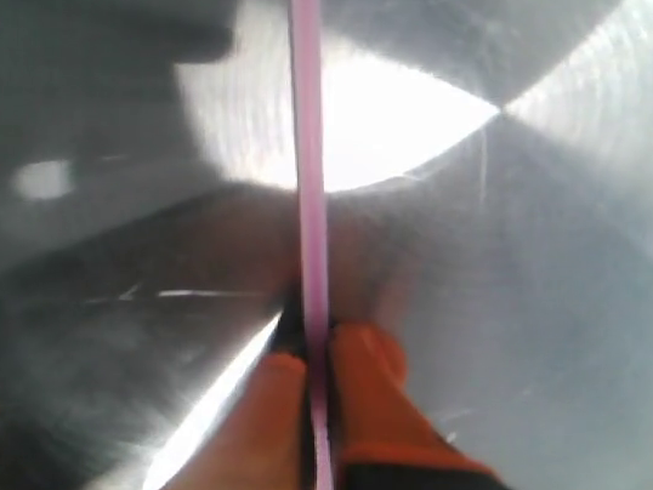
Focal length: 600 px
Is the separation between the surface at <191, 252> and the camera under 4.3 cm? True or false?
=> False.
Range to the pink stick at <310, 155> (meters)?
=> The pink stick at <310, 155> is at a depth of 0.096 m.
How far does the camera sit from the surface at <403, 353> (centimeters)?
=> The estimated depth of the surface at <403, 353> from the camera is 11.1 cm.
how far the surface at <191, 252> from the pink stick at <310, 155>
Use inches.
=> Between the surface at <191, 252> and the pink stick at <310, 155>, the distance is 1.0 in.
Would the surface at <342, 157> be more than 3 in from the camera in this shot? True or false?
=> True.
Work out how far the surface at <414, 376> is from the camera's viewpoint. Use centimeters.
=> From the lens, the surface at <414, 376> is about 11.3 cm away.
